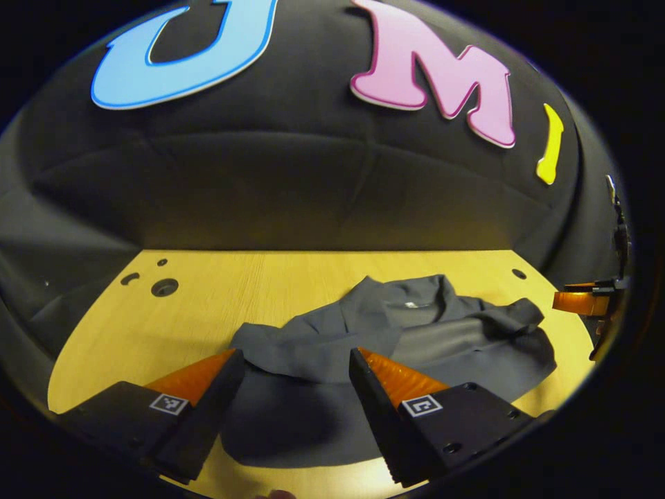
- Looking at this photo, what's the depth of the dark grey garment seen at (403, 339) in centimetres?
- 27.4 centimetres.
- How far into the scene is the point at (403, 351), counting from the camera in centimetres?
- 25.7 centimetres.
- Now find how far the dark grey garment seen at (403, 339) is from the wooden table seen at (271, 285). (in centimetres)
- 23.3 centimetres.
- Which one is more in the foreground, the wooden table seen at (271, 285) or the point at (160, 150)?
- The point at (160, 150).
- camera to the point at (321, 296) distance pls
(in centimetres)
- 35.2 centimetres.
- Determine whether the point at (381, 159) is positioned farther from the camera than the point at (343, 261). Write 1 for yes and 0 for no.
- 0
